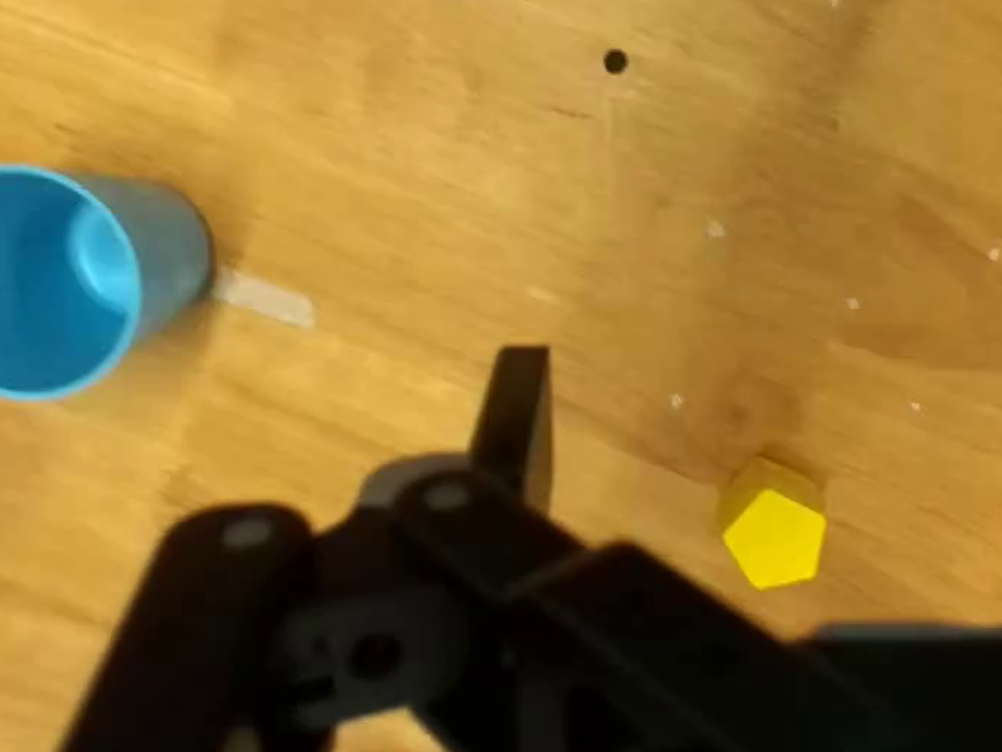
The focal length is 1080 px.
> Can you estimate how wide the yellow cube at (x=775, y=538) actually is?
roughly 1.5 in
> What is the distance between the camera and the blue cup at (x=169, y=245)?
Roughly 15.3 in.
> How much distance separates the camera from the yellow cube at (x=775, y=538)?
Roughly 16.2 in from the viewpoint.
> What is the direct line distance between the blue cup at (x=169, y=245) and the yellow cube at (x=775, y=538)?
Roughly 9.7 in in a straight line.
